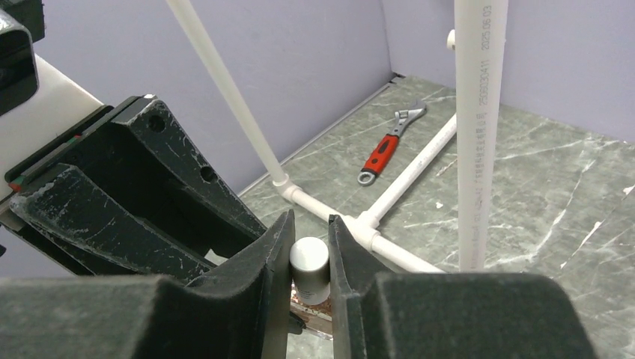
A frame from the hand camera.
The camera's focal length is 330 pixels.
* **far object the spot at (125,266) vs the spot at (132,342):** The spot at (125,266).
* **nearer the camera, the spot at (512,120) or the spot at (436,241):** The spot at (436,241).
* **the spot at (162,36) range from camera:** 535mm.
